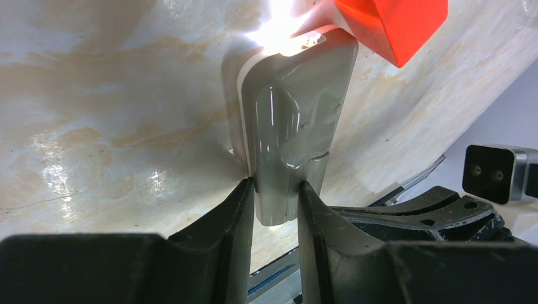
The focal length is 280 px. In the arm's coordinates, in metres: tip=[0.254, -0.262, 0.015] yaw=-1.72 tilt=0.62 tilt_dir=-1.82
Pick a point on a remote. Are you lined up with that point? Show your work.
Remote: at (295, 114)
Where the gripper would land if it went straight down: (273, 187)
Error right in the picture ≈ 0.005 m
Error up in the picture ≈ 0.058 m
Picture right, in the arm's axes = (cos(yaw), sin(yaw)) = (cos(-1.72), sin(-1.72)) = (-0.149, -0.989)
Picture up, in the arm's axes = (-sin(yaw), cos(yaw)) = (0.989, -0.149)
Move = error right × picture right + error up × picture up = 0.005 × (-0.149, -0.989) + 0.058 × (0.989, -0.149) = (0.057, -0.014) m
Goal = tip + move = (0.254, -0.262) + (0.057, -0.014) = (0.311, -0.276) m
Length of the move = √(0.057² + (-0.014)²) = 0.059 m
Lined up (within 0.02 m)? 0.059 ≥ 0.02, so no
